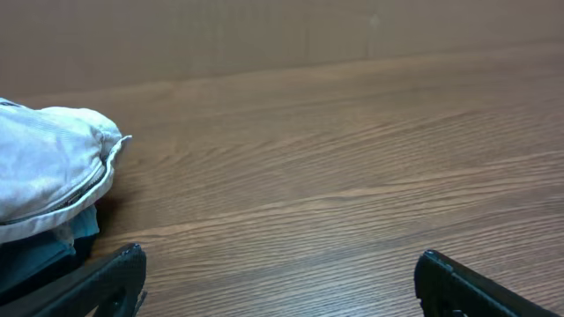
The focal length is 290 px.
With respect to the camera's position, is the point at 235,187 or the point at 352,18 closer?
the point at 235,187

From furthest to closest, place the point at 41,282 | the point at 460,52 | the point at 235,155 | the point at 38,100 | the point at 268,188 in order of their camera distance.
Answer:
1. the point at 460,52
2. the point at 38,100
3. the point at 235,155
4. the point at 268,188
5. the point at 41,282

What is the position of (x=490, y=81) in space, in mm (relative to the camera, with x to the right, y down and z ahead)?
(411, -155, 563)

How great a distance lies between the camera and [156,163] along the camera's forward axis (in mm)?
374

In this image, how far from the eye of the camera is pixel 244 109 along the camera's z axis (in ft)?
1.572

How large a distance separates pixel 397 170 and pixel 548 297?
0.582 ft

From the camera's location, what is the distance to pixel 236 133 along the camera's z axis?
1.396 feet

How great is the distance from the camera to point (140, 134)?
0.425 metres

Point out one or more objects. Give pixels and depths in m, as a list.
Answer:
- jeans (40,251): 0.212 m
- shorts (48,167): 0.187 m

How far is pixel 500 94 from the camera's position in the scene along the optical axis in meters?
0.519

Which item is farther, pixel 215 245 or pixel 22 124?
pixel 215 245

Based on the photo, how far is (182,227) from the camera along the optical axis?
0.294m

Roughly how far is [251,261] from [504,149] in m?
0.376

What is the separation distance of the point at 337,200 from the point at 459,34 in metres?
0.605

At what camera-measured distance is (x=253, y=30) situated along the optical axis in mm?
558

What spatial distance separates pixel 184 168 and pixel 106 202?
0.094m

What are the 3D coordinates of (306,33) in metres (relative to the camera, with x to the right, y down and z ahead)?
(0.047, -0.259, 0.585)

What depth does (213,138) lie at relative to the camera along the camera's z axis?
41.6cm
